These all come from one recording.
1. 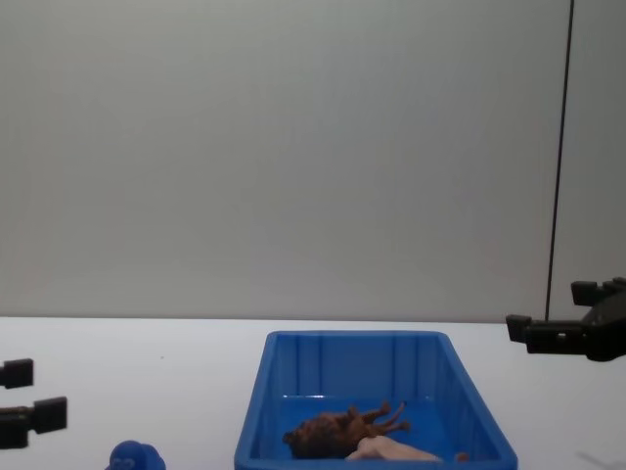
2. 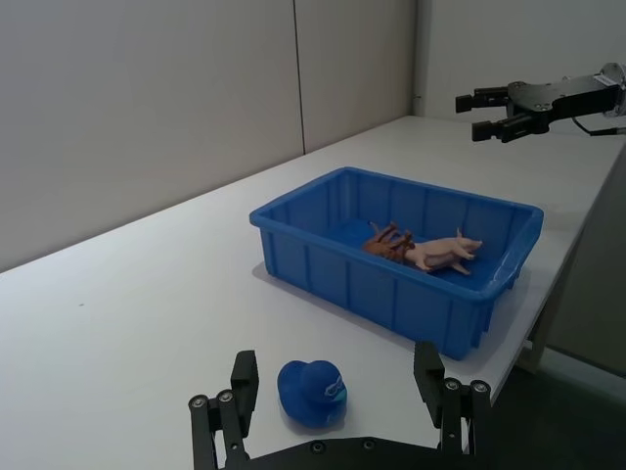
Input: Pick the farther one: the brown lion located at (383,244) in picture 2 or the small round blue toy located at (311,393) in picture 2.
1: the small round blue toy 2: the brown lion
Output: 2
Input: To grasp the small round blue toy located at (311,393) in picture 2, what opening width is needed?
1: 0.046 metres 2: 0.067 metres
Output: 1
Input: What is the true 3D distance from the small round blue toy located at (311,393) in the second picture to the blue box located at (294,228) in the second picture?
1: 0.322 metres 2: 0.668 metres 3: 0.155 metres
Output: 3
